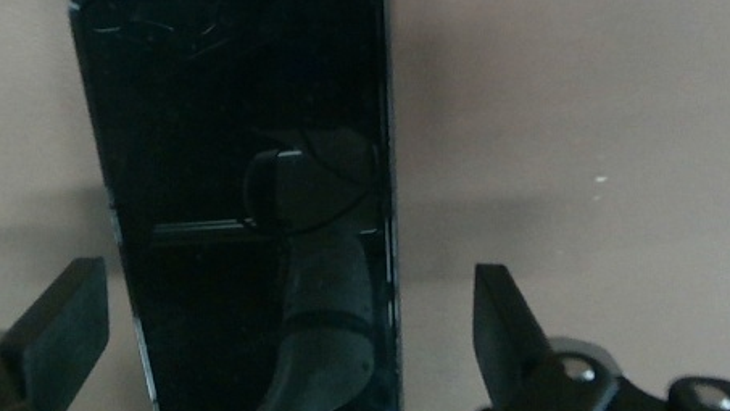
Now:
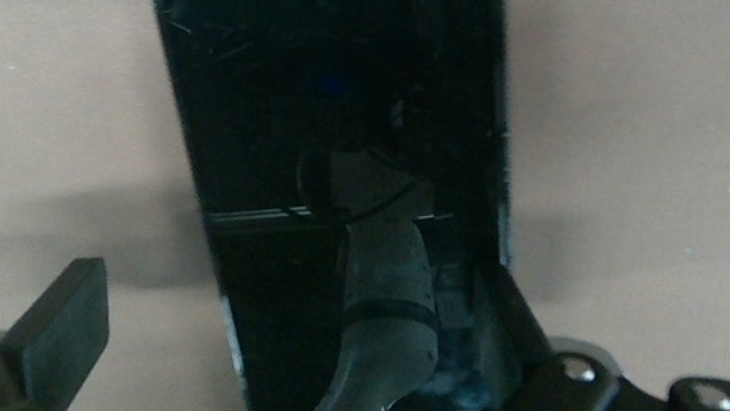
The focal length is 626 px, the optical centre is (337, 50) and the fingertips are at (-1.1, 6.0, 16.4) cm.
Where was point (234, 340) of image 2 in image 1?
[147, 351]
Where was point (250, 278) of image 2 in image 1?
[166, 287]
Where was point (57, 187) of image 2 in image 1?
out of view
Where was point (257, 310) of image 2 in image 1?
[172, 319]
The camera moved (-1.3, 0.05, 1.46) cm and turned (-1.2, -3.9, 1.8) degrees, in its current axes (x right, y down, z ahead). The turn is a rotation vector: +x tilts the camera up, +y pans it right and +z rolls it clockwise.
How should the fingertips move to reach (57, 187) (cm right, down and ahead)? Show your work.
Match in image 1: out of view, so can't triangulate
Depth ≈ 15.2 cm
Right of the camera = (x - centre x) * depth / focal length = (57 - 337) * 15.2 / 626 = -6.8 cm
Down from the camera = (y - centre y) * depth / focal length = (187 - 50) * 15.2 / 626 = 3.3 cm
From the fingertips = (right, down, depth) - fingertips = (-6.8, 3.3, 15.2) - (-1.1, 6.0, 16.4) = (-5.7, -2.7, -1.2) cm
Is that point where the fingertips would close? no
